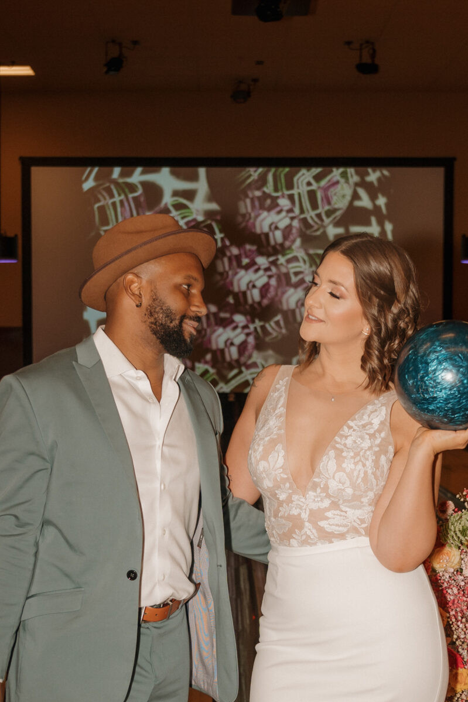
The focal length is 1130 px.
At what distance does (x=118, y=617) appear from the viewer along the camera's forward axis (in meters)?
1.74

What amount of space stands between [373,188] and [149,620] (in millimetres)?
11732

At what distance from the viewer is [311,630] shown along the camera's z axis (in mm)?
1781

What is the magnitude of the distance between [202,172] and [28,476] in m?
11.6

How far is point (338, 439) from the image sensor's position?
1.80 metres

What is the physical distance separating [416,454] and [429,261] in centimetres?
1182

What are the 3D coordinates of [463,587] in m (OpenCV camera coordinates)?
(0.47, 0.48, 2.27)

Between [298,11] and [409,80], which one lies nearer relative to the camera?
[298,11]

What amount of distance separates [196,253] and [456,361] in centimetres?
55

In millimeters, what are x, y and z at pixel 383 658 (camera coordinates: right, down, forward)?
(237, 485, 1748)

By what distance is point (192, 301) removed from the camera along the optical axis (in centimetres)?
190

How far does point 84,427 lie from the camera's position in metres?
1.78

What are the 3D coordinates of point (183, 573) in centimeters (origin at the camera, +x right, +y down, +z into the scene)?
(-9, 38, 189)

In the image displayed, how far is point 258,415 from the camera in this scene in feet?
6.38

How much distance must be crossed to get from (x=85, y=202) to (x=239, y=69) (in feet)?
8.15

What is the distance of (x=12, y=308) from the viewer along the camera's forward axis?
13.1 m

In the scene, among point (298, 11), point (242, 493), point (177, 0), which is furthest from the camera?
point (177, 0)

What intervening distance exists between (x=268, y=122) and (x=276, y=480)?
1174cm

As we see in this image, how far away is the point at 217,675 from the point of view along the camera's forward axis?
77.1 inches

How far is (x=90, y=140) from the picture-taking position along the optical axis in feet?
43.2

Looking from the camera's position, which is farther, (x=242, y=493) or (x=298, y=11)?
(x=298, y=11)

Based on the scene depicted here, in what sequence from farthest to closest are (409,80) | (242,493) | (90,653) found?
(409,80)
(242,493)
(90,653)
